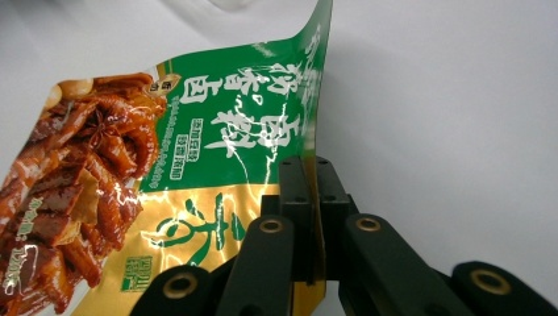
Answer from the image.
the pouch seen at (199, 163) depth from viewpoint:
0.14 meters
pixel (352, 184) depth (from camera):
0.14 meters
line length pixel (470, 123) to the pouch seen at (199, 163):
0.14 meters
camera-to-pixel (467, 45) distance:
0.17 meters
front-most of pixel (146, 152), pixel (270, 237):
pixel (270, 237)
